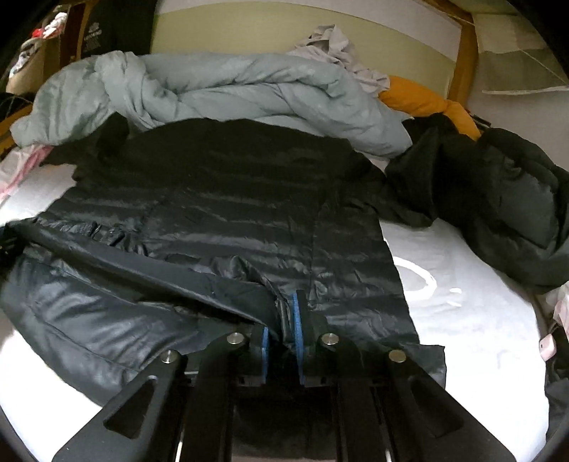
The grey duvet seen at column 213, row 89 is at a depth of 47.3 cm.
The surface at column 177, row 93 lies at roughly 49.2 cm from the camera.
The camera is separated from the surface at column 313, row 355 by 7.4 cm.
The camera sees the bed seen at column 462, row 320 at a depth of 17.0 cm.
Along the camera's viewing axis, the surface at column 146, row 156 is 31.2 cm out.
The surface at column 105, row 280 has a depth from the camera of 14.7 cm.
